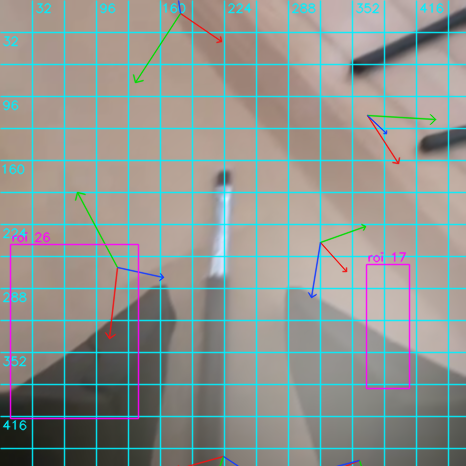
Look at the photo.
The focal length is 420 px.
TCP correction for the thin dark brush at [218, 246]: 0.3 cm left, 1.7 cm up.
